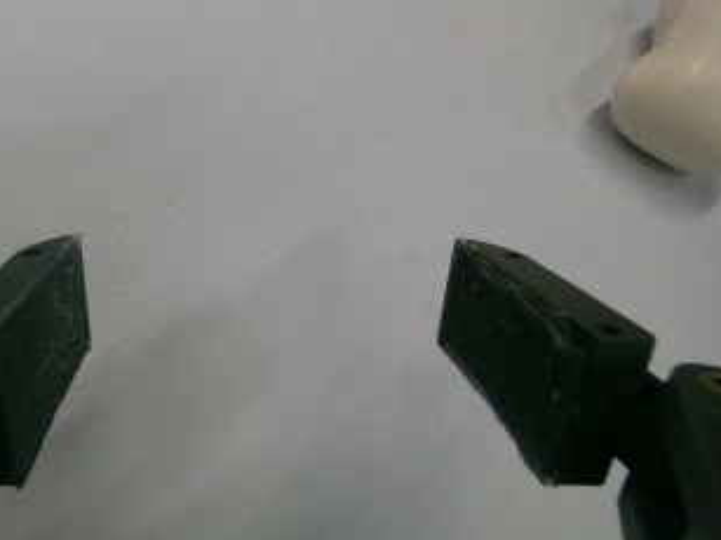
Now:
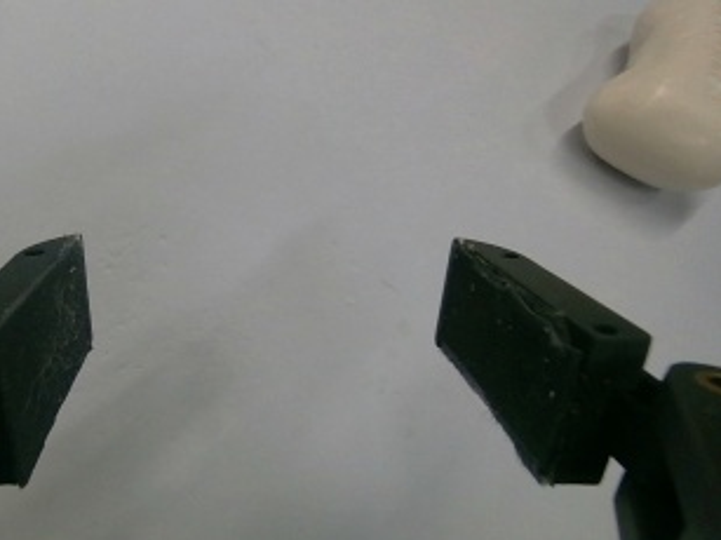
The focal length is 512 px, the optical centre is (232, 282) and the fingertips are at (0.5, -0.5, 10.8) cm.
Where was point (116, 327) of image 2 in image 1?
[118, 300]
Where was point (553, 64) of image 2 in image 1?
[576, 43]
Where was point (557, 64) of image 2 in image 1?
[580, 43]
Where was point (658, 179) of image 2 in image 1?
[688, 162]
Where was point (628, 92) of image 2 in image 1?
[663, 68]
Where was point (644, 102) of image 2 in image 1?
[681, 78]
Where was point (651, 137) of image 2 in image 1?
[688, 115]
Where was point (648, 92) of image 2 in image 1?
[685, 68]
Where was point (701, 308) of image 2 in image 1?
out of view
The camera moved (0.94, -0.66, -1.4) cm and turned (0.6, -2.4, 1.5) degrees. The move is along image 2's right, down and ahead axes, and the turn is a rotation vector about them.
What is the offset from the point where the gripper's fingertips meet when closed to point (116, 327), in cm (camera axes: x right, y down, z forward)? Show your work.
Match in image 1: (118, 300)
Lens distortion: small
Corrected for the turn = (118, 300) rotated by (-0.6, 2.4, -1.5) degrees = (141, 308)
Disparity in x = 141 − 116 = 25 px
Pixels from centre = 141 − 232 = -91 px
Depth = (focal length × move right − pixels from centre × move ahead) / disparity = (512 × 0.94 − (-91) × (-1.4)) / 25 = (481.28 − 127.4) / 25 = 353.88 / 25 = 14.2 cm
Right of the camera = (x − centre x) × depth / focal length = (116 − 232) × 14.2 / 512 = -3.2 cm
Down from the camera = (y − centre y) × depth / focal length = (327 − 282) × 14.2 / 512 = 1.2 cm
From the fingertips = (right, down, depth) − fingertips = (-3.2, 1.2, 14.2) − (0.5, -0.5, 10.8) = (-3.7, 1.7, 3.4) cm
Would the fingertips close on that exact spot? no
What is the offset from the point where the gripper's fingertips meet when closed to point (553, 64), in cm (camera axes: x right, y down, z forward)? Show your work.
Match in image 1: (576, 43)
Lens distortion: small
Corrected for the turn = (576, 43) rotated by (-0.6, 2.4, -1.5) degrees = (600, 33)
Disparity in x = 600 − 553 = 47 px
Pixels from centre = 600 − 232 = 368 px
Depth = (focal length × move right − pixels from centre × move ahead) / disparity = (512 × 0.94 − 368 × (-1.4)) / 47 = (481.28 − (-515.2)) / 47 = 996.48 / 47 = 21.2 cm
Right of the camera = (x − centre x) × depth / focal length = (553 − 232) × 21.2 / 512 = 13.3 cm
Down from the camera = (y − centre y) × depth / focal length = (64 − 282) × 21.2 / 512 = -9.0 cm
From the fingertips = (right, down, depth) − fingertips = (13.3, -9.0, 21.2) − (0.5, -0.5, 10.8) = (12.8, -8.5, 10.4) cm
Would the fingertips close on that exact spot? no
